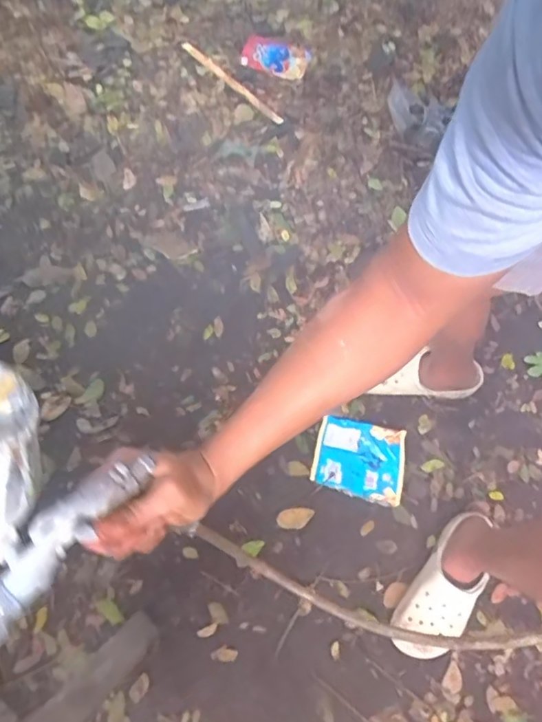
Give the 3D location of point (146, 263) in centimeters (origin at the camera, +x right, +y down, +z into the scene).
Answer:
(-26.1, -20.5, 113.9)

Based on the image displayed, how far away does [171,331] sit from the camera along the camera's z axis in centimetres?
110.2

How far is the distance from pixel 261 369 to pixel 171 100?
0.681m

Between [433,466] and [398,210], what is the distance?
1.766ft

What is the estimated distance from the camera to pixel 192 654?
901 mm

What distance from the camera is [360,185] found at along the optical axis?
1.190 meters

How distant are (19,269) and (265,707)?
94.2 centimetres

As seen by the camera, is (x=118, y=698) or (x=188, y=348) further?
(x=188, y=348)

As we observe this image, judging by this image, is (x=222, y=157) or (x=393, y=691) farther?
(x=222, y=157)

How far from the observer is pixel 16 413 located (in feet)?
0.987

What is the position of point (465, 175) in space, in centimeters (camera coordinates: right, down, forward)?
(12.0, -11.4, 33.6)

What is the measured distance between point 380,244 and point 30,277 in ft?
2.398

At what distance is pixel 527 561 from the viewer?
68.3cm

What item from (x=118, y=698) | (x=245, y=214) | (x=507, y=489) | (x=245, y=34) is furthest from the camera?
(x=245, y=34)

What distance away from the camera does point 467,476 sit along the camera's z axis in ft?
3.339

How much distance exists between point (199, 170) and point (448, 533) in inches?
35.31

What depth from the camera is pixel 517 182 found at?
318 mm

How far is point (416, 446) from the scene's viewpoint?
102.9 centimetres

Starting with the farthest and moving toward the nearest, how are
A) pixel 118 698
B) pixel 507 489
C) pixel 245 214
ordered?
pixel 245 214
pixel 507 489
pixel 118 698

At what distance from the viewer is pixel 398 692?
888 mm

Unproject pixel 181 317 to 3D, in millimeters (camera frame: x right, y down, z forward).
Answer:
(-183, -89, 1111)

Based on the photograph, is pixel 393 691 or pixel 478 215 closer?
pixel 478 215

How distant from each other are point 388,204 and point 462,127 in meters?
0.872
